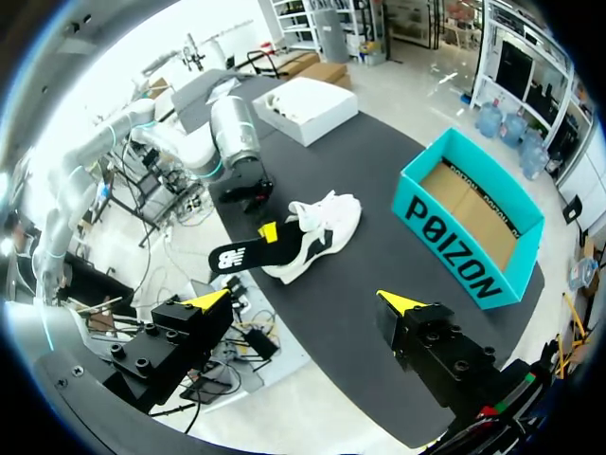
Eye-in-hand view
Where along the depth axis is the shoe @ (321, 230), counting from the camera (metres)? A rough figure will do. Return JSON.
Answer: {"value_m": 0.45}
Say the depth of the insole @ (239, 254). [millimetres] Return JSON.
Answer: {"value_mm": 384}
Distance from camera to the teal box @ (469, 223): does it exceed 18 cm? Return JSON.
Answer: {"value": true}
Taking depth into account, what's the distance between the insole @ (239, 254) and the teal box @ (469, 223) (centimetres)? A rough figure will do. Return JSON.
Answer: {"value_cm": 61}
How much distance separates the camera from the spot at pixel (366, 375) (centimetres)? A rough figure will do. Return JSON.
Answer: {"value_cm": 36}
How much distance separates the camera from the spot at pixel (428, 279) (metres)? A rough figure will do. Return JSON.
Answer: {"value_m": 0.42}
